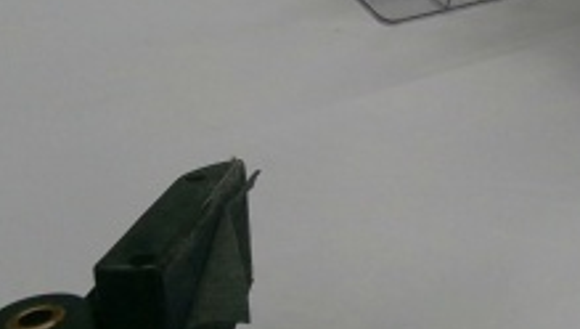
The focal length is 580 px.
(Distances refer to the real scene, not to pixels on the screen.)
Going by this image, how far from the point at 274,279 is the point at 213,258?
118 millimetres

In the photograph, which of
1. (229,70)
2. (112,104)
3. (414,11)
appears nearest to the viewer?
(112,104)

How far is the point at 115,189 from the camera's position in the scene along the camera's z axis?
0.220m

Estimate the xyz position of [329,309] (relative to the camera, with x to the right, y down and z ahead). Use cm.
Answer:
(1.4, 4.8, 19.1)

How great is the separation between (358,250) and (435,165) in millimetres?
58

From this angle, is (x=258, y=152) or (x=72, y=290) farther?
(x=258, y=152)

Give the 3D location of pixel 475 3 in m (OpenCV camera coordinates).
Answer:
(0.110, -0.095, 0.331)

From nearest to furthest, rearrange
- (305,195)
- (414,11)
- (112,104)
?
(305,195)
(112,104)
(414,11)

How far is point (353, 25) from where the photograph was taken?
1.008ft

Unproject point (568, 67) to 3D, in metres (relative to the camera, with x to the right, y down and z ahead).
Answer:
(0.152, -0.053, 0.298)

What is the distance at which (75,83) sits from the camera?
10.15 inches

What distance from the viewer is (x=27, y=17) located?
288 mm

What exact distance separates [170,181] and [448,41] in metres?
0.170

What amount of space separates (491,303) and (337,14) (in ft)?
0.594

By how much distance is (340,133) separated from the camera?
24.9cm

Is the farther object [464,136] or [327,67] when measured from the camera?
[327,67]

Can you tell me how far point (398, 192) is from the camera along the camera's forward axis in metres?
0.228

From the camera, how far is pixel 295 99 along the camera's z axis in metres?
0.262

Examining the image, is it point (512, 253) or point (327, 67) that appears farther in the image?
point (327, 67)

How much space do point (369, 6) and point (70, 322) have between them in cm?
27.5

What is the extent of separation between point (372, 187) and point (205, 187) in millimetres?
147

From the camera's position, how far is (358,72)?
0.915 feet

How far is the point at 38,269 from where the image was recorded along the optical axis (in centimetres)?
19.5
